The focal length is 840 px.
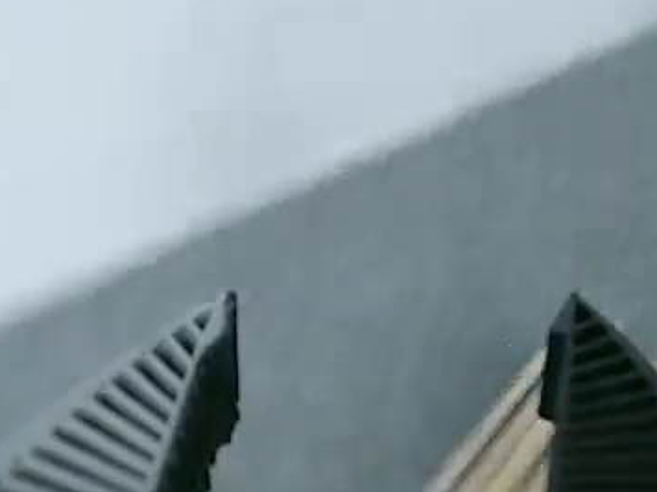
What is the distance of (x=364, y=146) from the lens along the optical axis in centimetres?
49.7

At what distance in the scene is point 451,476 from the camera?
1.273ft

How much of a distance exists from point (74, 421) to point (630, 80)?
0.473m

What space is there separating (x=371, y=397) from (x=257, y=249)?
0.101 meters

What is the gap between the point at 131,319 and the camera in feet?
1.448

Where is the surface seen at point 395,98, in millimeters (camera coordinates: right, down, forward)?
(42, -91, 511)

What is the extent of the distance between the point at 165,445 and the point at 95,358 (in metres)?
0.359

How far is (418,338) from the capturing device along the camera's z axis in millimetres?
423

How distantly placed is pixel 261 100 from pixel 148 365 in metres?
0.432

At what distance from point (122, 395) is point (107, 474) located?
0.013 m

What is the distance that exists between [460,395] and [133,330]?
0.168 meters

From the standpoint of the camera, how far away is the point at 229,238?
456mm

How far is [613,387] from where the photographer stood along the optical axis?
10.5 cm

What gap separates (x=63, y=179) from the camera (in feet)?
1.670

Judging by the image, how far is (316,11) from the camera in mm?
537

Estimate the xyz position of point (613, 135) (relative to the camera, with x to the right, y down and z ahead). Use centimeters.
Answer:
(16.3, -6.4, 48.4)

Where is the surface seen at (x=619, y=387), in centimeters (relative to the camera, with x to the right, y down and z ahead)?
(3.5, 1.7, 10.5)

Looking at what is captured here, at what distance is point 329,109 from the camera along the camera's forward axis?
514mm
